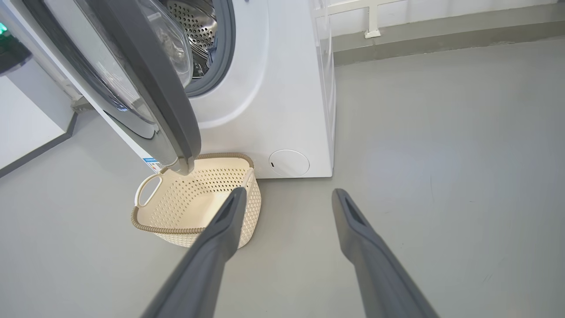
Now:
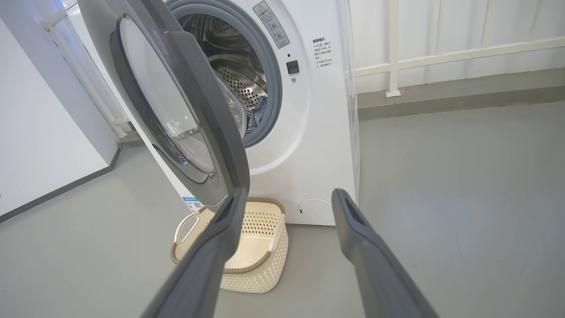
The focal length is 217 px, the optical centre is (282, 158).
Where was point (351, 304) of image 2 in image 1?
[323, 253]
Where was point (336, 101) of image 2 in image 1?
[300, 27]
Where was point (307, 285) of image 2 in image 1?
[280, 237]
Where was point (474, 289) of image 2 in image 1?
[445, 230]
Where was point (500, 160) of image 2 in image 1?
[477, 102]
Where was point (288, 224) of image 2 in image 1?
[259, 179]
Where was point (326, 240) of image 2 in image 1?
[302, 193]
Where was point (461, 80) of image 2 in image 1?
[443, 18]
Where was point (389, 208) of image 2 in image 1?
[363, 156]
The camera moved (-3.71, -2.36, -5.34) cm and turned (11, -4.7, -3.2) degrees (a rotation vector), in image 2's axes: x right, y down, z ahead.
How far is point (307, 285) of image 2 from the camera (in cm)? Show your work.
Same point in image 1: (280, 237)
Lens distortion: small
Corrected for the turn = (280, 237) rotated by (-11, 4.7, 3.2) degrees = (292, 289)
Shift in x = 292 - 307 = -15 px
Pixels from centre = 292 - 282 = 10 px
Depth = (focal length * move right - pixels from centre * move ahead) / shift = (217 * (-3.71) - 10 * (-5.34)) / (-15) = (-805.07 - (-53.4)) / (-15) = -751.67 / (-15) = 50.1 cm
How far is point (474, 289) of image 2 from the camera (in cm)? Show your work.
Same point in image 1: (445, 230)
Lens distortion: too large to triangulate
Depth ~ 40.0 cm
